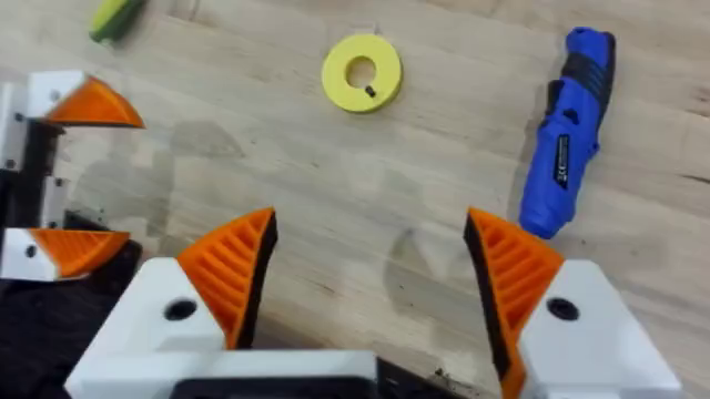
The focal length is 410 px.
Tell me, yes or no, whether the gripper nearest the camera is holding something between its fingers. No, nothing is held.
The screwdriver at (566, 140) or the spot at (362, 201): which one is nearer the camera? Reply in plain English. The screwdriver at (566, 140) is the nearer one.
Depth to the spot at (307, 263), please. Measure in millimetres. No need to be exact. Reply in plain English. The depth is 463 millimetres.
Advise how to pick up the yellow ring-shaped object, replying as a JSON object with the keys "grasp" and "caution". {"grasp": "Close the fingers on opposite sides of the outer rim", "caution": "Squeeze gently and keep it level"}
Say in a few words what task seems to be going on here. Robot tabletop object manipulation
